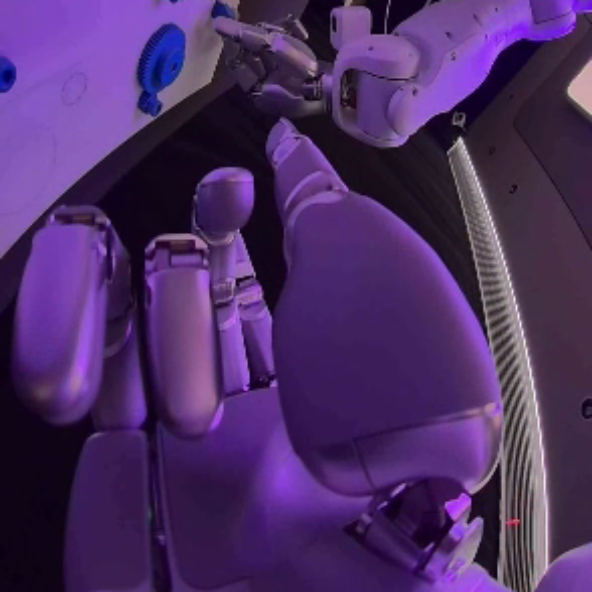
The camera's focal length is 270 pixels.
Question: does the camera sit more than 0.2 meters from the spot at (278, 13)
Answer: Yes.

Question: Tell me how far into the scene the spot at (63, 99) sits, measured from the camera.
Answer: 0.13 meters.

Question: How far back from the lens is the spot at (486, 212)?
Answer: 1.75 meters.

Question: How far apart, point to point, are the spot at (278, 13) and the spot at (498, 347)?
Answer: 1.70 meters.

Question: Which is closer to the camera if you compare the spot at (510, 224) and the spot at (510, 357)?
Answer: The spot at (510, 357).

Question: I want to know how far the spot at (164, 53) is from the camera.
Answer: 0.19 meters.

